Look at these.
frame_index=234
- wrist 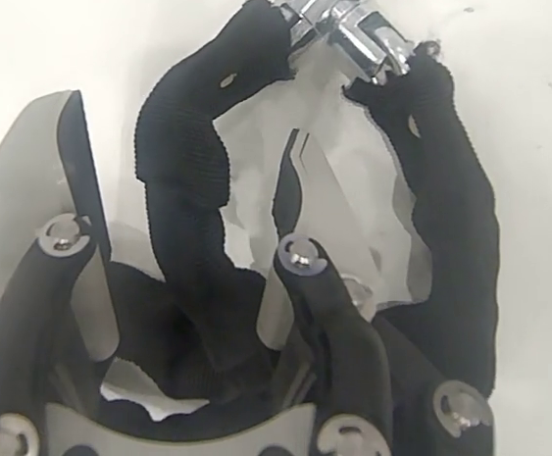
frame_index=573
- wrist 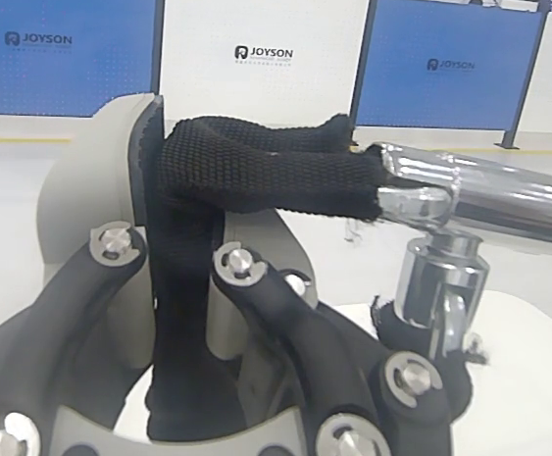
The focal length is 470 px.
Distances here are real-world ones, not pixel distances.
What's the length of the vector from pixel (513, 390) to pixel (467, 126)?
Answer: Around 3397 mm, point to point.
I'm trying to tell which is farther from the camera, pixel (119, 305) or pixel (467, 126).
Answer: That's pixel (467, 126).
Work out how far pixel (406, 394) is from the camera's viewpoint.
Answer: About 83 mm.
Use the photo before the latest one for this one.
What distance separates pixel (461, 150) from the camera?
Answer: Somewhere near 127 mm.
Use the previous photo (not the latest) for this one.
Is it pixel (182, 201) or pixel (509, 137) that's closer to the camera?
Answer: Pixel (182, 201).
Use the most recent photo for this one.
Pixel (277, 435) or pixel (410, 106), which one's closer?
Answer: Pixel (277, 435) is closer to the camera.
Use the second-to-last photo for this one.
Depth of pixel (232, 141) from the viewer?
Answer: 156 mm, roughly.
